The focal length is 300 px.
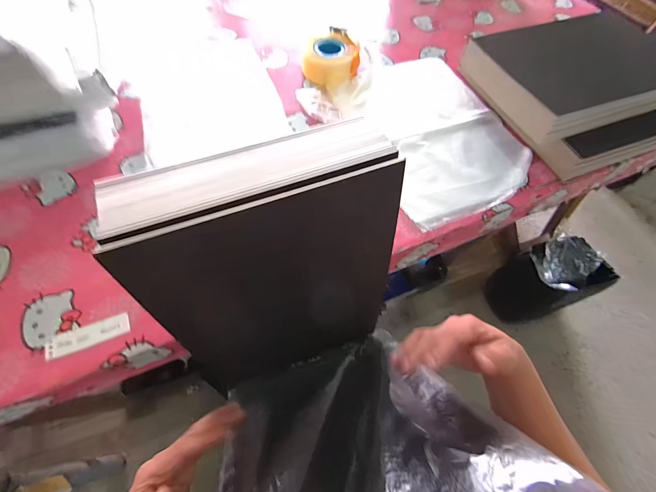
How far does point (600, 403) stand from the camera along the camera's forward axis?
1.176 meters

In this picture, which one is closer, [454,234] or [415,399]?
[415,399]

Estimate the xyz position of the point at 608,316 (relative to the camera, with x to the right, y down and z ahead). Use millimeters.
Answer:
(1303, 328, 1402)

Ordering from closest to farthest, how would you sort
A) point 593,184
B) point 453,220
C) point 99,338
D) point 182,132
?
1. point 99,338
2. point 453,220
3. point 182,132
4. point 593,184

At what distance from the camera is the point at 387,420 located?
11.75 inches

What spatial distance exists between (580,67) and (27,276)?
102.2 cm

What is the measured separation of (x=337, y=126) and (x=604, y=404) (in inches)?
61.19

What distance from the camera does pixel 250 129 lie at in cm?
62.5

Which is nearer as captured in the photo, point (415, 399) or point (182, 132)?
point (415, 399)

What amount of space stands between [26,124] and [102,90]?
0.445 feet

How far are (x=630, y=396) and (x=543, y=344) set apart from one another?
0.319 meters

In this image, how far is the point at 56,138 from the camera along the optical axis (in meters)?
0.545

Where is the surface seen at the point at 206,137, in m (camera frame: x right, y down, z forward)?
(-0.242, -0.216, 0.603)

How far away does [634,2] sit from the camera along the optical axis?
1.321 m

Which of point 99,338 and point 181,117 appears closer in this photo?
point 99,338

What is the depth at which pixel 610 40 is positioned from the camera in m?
0.756

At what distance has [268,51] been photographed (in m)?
0.750

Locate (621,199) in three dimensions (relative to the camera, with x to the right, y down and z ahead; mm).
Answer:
(1603, -252, 1651)

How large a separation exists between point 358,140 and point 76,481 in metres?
1.161

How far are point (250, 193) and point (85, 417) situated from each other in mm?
1228

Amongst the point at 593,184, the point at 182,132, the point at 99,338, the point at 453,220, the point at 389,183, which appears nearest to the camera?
the point at 389,183

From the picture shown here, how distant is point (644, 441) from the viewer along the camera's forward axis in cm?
112.7

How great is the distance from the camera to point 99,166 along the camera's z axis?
55.3cm
